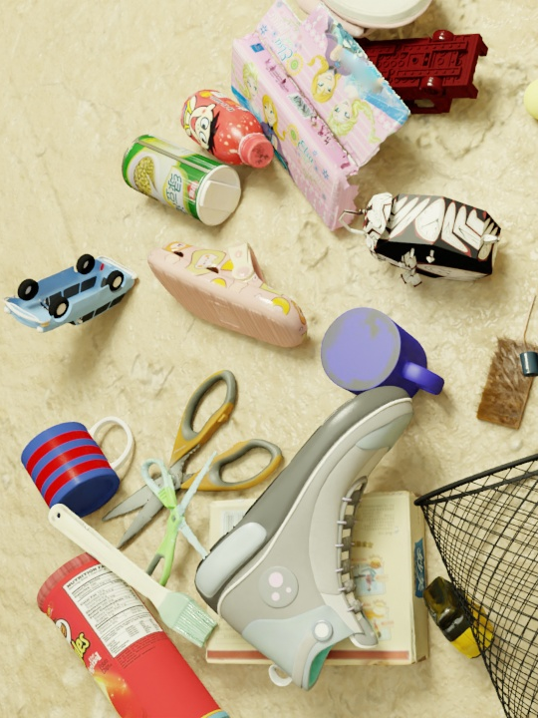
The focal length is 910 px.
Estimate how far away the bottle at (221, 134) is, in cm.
98.5
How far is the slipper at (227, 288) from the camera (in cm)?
95.5
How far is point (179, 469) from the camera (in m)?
0.955
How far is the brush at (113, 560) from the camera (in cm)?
88.7
